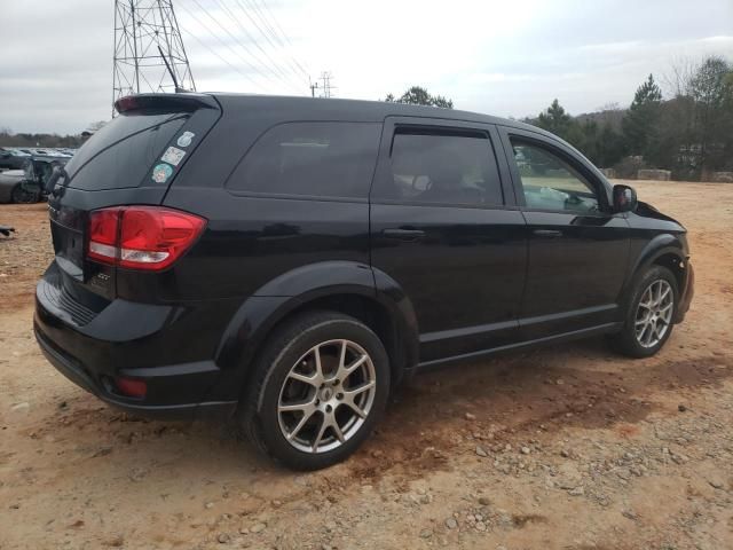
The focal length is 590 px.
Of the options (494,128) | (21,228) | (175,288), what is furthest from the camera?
(21,228)

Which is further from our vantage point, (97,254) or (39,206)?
(39,206)

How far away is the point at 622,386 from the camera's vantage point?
13.4 ft

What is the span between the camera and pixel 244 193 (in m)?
2.60

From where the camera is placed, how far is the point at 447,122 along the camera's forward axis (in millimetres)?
3414

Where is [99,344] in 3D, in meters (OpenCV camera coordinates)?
(-1.11, 0.29, 2.45)

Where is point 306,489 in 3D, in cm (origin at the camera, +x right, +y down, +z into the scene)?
(-28, 101, 279)

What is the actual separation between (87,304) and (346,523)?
1.49 metres

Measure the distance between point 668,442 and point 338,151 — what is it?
2.41 m

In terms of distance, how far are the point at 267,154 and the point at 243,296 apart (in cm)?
67

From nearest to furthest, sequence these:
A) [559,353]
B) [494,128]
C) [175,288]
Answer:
[175,288] < [494,128] < [559,353]

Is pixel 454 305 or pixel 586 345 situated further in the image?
pixel 586 345

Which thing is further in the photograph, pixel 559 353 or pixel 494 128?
pixel 559 353

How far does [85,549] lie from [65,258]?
136 cm

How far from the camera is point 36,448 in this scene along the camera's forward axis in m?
3.12

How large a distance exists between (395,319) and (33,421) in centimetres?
219

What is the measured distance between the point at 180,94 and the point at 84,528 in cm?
194

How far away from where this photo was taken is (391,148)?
3.13m

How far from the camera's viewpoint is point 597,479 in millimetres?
2922

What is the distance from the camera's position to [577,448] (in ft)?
10.6

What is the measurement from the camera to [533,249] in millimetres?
3586

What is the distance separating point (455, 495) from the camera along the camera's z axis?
9.07 ft

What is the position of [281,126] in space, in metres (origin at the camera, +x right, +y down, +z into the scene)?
(-0.40, -0.70, 2.78)
